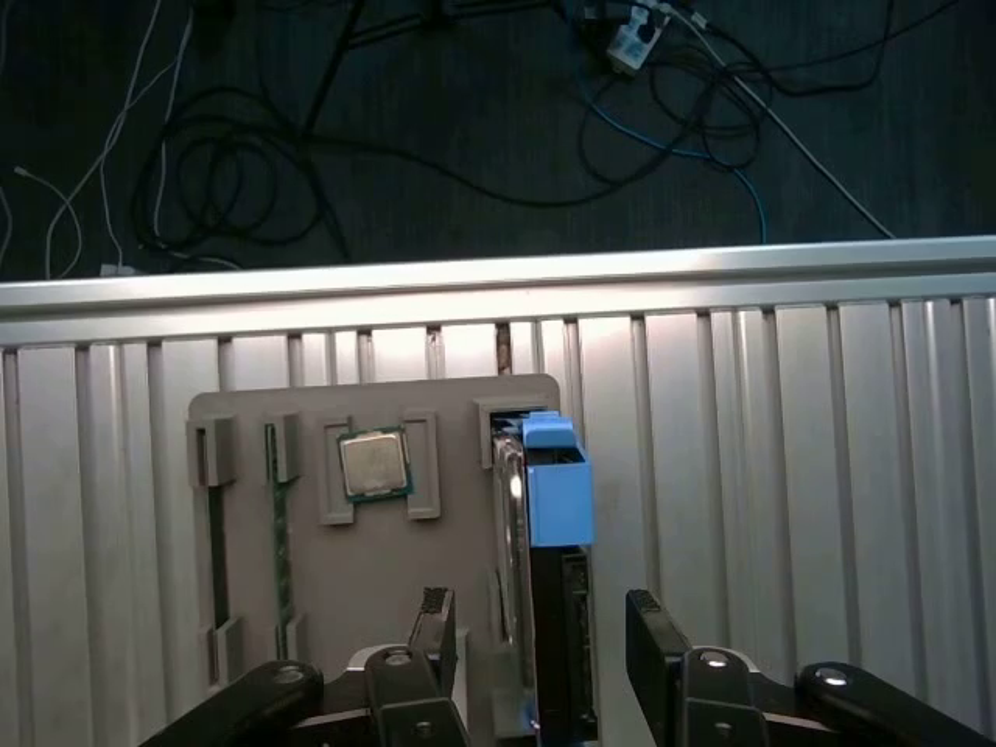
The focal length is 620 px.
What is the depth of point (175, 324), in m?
0.348
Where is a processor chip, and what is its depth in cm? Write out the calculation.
Pixel: (375, 455)
Opposite edges: (370, 431), (379, 498)
Size in pixels = √((379 − 370)² + (498 − 431)²) = 68 px
Actual size ≈ 3.6 cm
Distance from the camera = focal length × actual size / size in pixels = 620 × 3.6 / 68 = 32.8 cm
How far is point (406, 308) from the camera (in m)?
0.355
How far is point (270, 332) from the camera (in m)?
0.352
